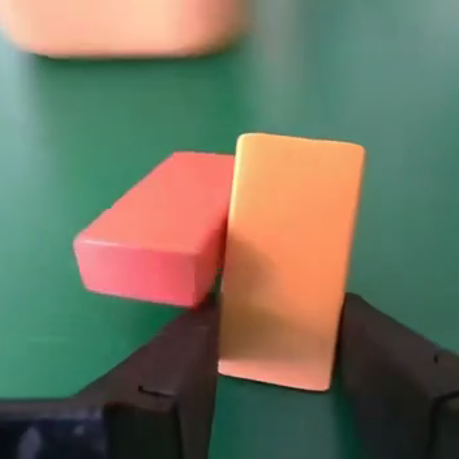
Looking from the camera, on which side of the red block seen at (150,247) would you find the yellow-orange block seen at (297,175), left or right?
Right
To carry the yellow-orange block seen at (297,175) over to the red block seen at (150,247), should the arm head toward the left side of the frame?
Yes
